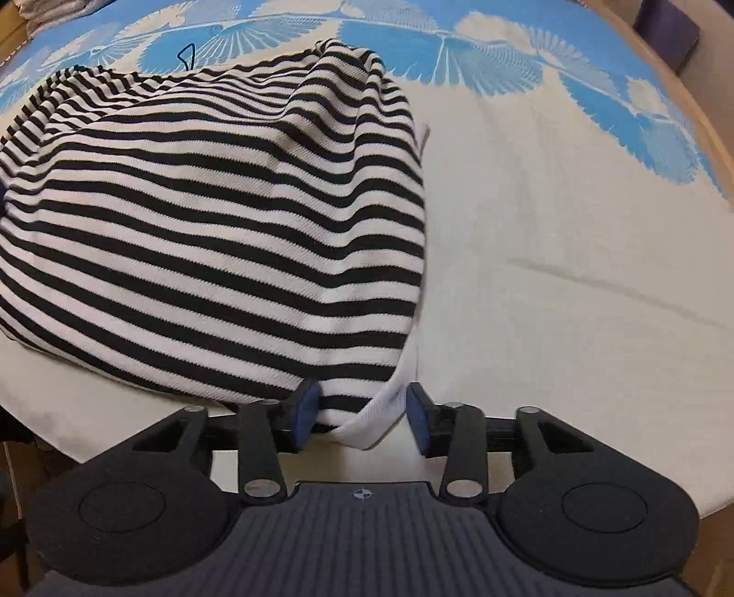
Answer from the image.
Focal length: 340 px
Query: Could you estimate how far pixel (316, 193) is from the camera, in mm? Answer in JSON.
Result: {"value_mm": 190}
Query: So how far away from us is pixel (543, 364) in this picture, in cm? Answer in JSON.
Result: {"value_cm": 18.4}
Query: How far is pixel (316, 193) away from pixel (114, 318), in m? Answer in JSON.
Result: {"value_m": 0.136}
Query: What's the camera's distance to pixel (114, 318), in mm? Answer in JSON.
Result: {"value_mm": 153}
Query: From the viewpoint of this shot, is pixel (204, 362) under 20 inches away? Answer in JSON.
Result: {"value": true}
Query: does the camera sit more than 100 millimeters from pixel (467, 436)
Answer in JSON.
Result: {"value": false}
